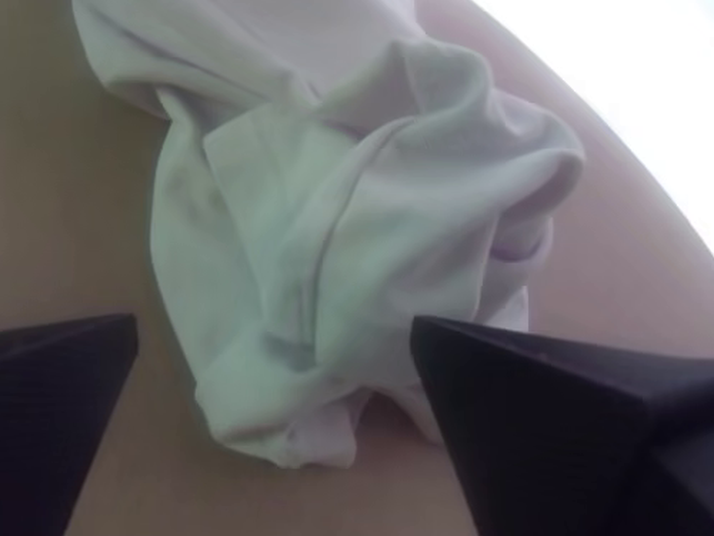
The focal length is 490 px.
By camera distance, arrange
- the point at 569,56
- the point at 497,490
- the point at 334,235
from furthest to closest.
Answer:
the point at 569,56, the point at 334,235, the point at 497,490

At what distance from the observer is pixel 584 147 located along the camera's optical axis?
375 mm

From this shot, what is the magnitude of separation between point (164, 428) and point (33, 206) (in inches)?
4.62

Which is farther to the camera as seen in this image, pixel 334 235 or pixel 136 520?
pixel 136 520

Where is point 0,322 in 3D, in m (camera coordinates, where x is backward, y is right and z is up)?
(-0.166, -0.147, -0.028)

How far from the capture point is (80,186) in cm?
20.2

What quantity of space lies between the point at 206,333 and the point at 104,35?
0.133 metres

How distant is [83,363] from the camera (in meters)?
0.078

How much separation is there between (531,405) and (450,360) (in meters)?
0.027

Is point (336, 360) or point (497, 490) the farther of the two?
point (336, 360)

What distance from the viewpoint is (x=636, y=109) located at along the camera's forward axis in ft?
1.839

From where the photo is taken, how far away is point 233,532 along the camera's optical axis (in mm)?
176

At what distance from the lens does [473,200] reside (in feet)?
0.402

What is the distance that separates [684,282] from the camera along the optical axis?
36.8cm

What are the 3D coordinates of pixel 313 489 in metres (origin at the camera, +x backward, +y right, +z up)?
(-0.195, -0.015, -0.096)

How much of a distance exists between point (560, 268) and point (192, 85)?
0.248 metres

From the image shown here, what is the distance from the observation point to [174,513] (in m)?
0.169

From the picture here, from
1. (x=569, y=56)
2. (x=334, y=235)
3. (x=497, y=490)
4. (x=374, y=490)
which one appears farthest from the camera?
(x=569, y=56)

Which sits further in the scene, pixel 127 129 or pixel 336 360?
pixel 127 129

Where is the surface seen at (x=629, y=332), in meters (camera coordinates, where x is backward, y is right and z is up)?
(-0.310, 0.195, -0.051)

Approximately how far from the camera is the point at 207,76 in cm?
16.7

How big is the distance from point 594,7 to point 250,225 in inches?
23.39

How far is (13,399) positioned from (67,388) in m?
0.016
